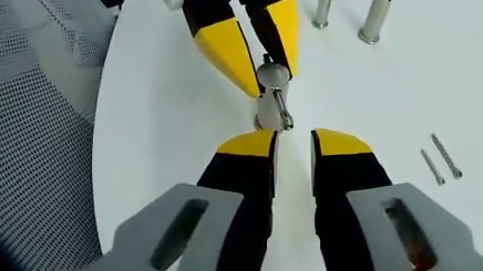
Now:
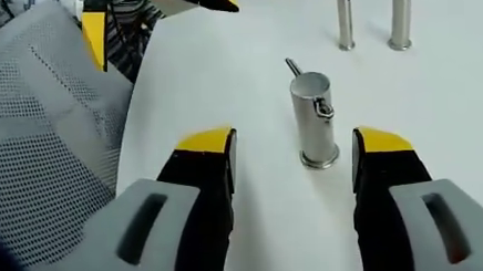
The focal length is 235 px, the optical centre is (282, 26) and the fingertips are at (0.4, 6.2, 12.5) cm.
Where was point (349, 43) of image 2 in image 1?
[322, 22]
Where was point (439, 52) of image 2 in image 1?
[401, 56]
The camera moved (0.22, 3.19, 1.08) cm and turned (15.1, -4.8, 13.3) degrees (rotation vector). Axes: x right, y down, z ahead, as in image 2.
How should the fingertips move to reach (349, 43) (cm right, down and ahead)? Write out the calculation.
Match in image 1: (322, 22)
Lens distortion: small
Corrected for the turn = (322, 22) rotated by (-15.1, 4.8, -13.3) degrees = (349, 73)
Disparity in y = 73 - 43 = 30 px
Pixels from centre = 73 - 26 = 47 px
Depth = (focal length * move down - pixels from centre * move ahead) / disparity = (235 * 3.19 - 47 * 1.08) / 30 = (749.65 - 50.76) / 30 = 698.89 / 30 = 23.3 cm
Right of the camera: about 6.9 cm
Down from the camera: about 1.7 cm
From the fingertips = (right, down, depth) - fingertips = (6.9, 1.7, 23.3) - (0.4, 6.2, 12.5) = (6.5, -4.5, 10.8) cm
Would the fingertips close on that exact spot? no
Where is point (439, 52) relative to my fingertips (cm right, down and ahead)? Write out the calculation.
Match in image 1: (401, 56)
Lens distortion: too large to triangulate
Estimated depth: about 20.2 cm
Right of the camera: about 16.2 cm
Down from the camera: about 2.7 cm
From the fingertips = (right, down, depth) - fingertips = (16.2, 2.7, 20.2) - (0.4, 6.2, 12.5) = (15.8, -3.5, 7.7) cm
Would the fingertips close on that exact spot? no
